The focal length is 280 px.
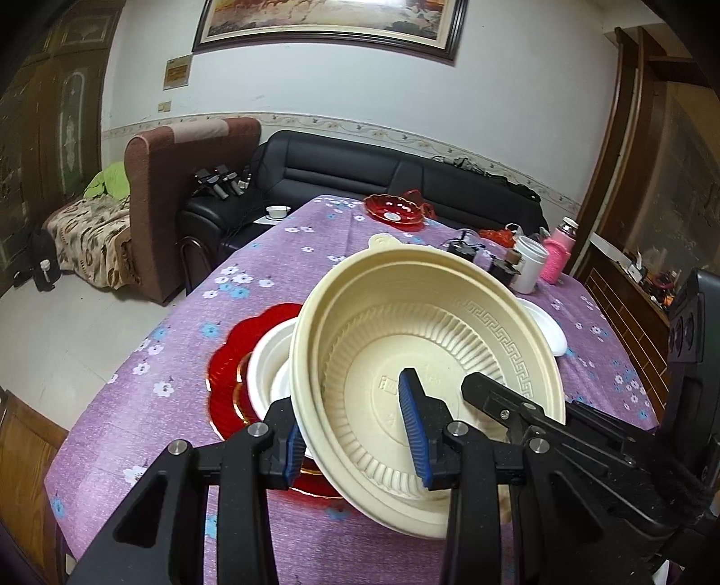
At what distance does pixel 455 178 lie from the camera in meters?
1.42

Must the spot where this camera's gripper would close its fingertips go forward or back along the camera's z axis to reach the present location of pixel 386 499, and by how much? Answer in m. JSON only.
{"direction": "back", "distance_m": 0.059}

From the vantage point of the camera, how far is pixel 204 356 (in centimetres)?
25.5

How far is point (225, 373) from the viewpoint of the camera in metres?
0.21

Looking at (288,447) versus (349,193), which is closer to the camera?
(288,447)

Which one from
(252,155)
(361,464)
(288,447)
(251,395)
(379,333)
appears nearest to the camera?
(288,447)

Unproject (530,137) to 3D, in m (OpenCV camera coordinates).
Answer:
(1.129, -1.099, 1.322)

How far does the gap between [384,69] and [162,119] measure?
6.035 feet

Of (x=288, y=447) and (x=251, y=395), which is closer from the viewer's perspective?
(x=288, y=447)

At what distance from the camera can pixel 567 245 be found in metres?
0.56

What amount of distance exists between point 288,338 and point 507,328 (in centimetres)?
18.3

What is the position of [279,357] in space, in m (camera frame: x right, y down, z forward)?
(-0.070, 0.048, 0.233)

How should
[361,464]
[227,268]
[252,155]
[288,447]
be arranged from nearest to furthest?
[288,447]
[361,464]
[227,268]
[252,155]

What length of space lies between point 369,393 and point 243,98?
2134mm

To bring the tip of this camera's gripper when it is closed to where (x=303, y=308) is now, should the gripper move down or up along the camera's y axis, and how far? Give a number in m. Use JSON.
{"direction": "up", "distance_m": 0.033}

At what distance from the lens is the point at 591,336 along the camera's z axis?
0.46 metres

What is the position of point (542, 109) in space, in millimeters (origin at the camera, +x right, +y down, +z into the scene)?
(1206, -1280, 1183)

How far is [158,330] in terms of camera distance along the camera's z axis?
0.871 feet

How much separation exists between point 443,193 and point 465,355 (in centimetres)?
148.7

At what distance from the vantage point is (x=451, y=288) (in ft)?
0.53

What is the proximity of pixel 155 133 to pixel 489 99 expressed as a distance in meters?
1.84

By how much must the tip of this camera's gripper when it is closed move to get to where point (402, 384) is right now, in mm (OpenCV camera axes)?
(20, 1, -12)

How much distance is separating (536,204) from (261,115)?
75.64 inches

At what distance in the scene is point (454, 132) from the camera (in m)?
1.43

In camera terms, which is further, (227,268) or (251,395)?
(227,268)

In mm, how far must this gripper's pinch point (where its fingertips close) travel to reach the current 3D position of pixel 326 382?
16

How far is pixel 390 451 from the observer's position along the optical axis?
0.12 m
